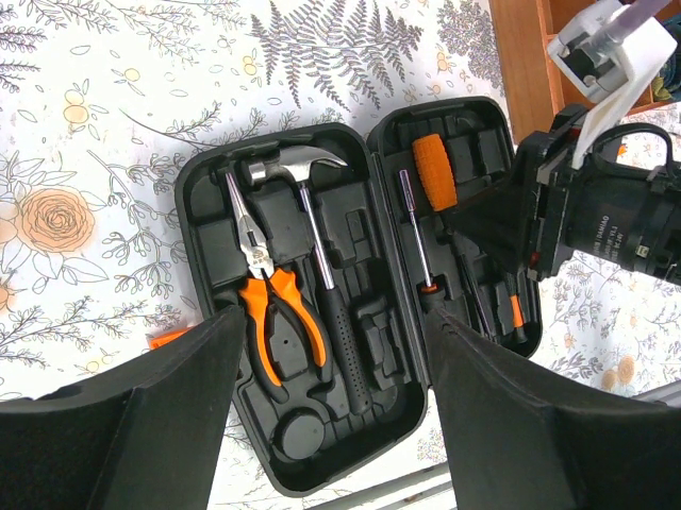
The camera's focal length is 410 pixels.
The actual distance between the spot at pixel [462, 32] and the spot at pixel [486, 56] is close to 3.6 cm.
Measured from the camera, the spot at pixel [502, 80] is 41.0 cm away.
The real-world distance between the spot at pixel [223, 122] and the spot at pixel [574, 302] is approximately 43.0 cm.
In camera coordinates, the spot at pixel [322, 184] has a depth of 30.6 cm.
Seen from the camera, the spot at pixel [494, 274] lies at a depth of 39.3 cm.
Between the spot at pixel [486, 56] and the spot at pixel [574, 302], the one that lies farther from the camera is the spot at pixel [574, 302].
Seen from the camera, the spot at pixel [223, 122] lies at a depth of 28.6 cm.
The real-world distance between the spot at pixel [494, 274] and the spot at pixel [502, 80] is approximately 19.5 cm.
